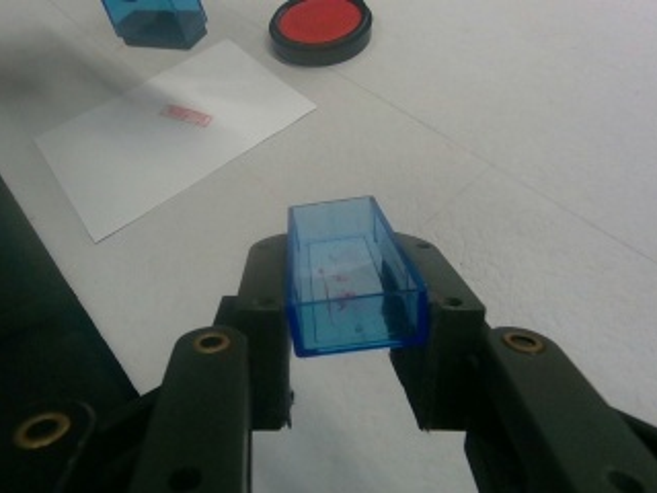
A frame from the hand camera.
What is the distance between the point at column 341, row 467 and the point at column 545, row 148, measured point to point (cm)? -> It's about 18.7 cm.
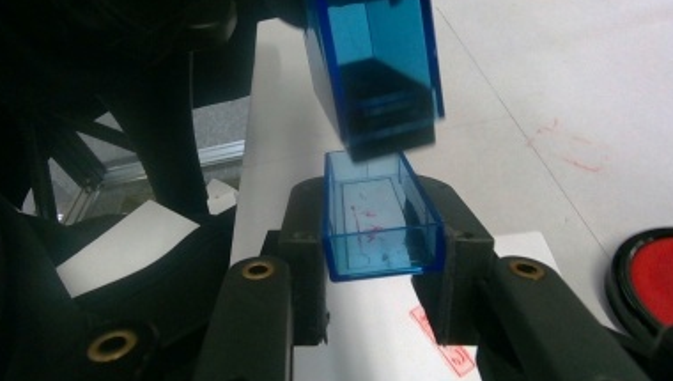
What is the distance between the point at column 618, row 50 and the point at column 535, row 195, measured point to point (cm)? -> It's about 17.6 cm.
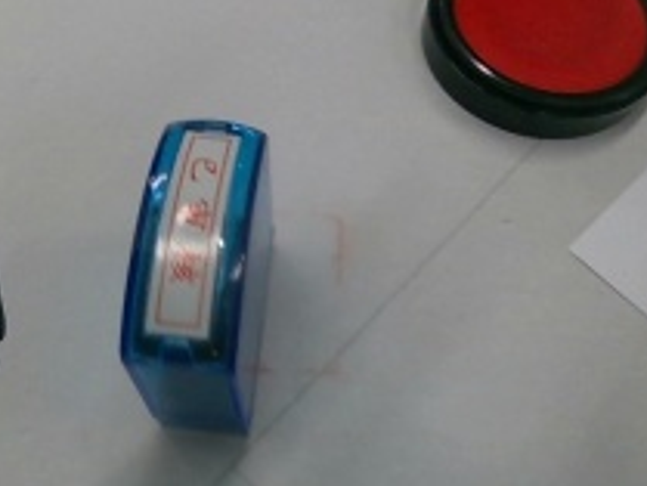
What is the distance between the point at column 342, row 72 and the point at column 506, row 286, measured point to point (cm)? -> It's about 7.8 cm.
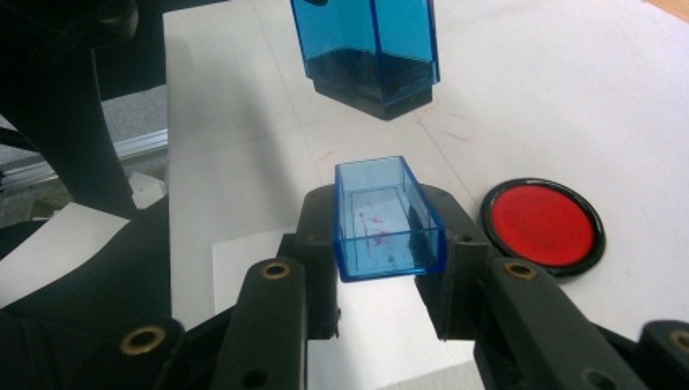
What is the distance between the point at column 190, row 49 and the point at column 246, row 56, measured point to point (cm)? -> It's about 6.3 cm.
